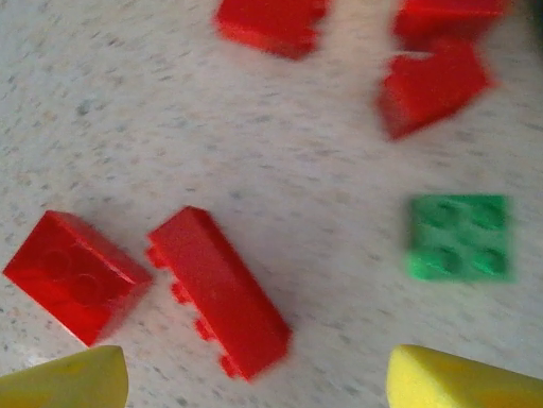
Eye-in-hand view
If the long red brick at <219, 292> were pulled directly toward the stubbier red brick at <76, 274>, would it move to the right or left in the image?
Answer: left
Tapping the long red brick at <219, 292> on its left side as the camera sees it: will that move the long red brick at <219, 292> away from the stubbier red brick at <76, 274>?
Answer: yes
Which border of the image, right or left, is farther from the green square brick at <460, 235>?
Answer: left
